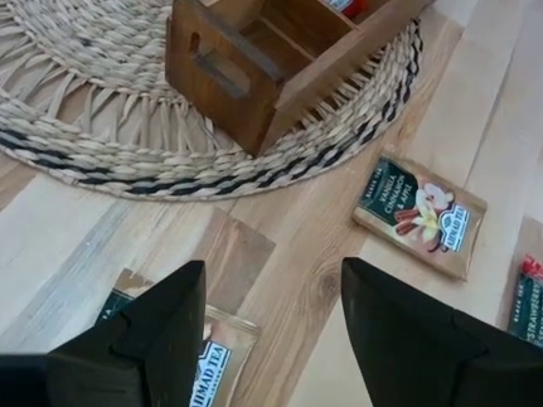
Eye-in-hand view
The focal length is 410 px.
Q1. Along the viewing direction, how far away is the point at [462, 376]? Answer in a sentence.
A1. The depth of the point at [462, 376] is 0.060 m.

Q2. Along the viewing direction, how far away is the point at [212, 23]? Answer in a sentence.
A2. The depth of the point at [212, 23] is 0.192 m.

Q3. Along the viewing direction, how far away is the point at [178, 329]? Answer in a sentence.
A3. The depth of the point at [178, 329] is 0.075 m.

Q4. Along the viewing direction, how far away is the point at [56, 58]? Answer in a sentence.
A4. The depth of the point at [56, 58] is 0.239 m.

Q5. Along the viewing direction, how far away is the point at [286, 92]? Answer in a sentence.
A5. The depth of the point at [286, 92] is 0.206 m.

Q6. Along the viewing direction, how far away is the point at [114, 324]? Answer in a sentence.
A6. The depth of the point at [114, 324] is 0.068 m.

